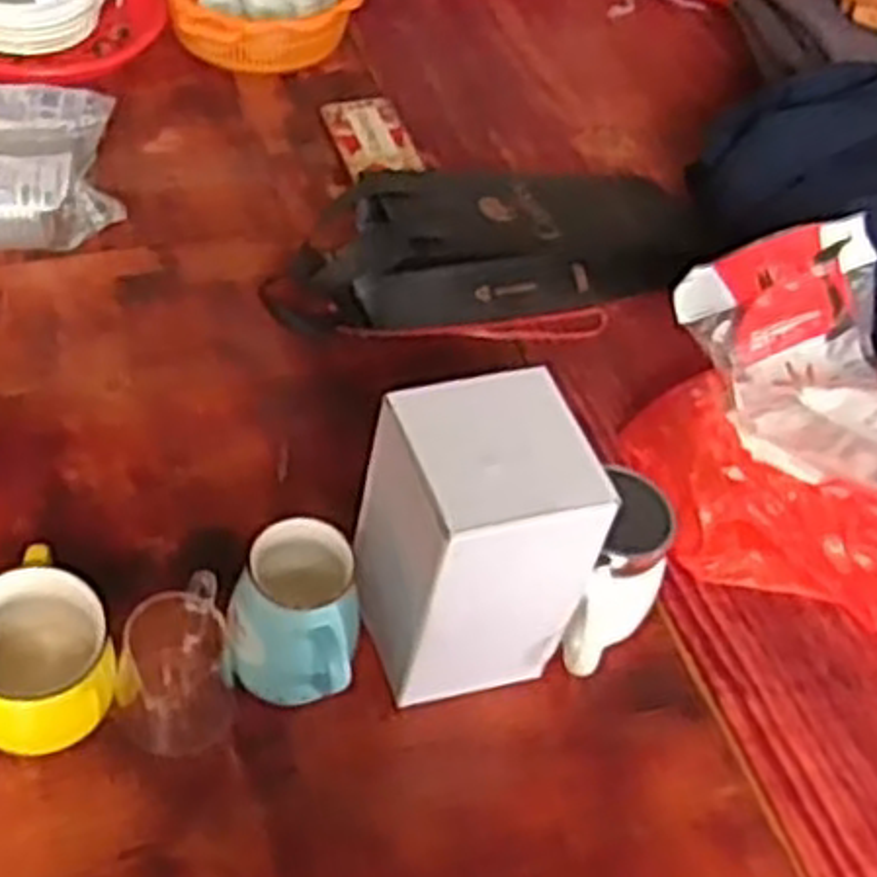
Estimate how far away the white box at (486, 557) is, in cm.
77.7
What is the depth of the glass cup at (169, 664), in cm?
78.4
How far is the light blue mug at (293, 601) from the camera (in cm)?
77.4
